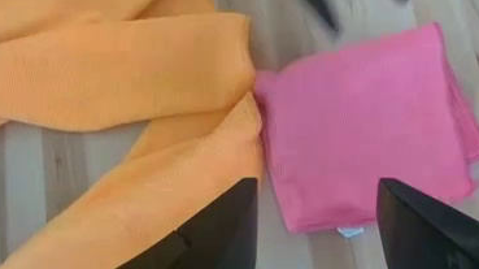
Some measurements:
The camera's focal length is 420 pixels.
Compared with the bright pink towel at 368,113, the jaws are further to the left in the image.
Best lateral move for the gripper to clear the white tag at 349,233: left.
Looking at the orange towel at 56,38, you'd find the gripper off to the right in this shot.
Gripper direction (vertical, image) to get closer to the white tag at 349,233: down.
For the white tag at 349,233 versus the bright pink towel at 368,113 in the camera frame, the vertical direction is down.
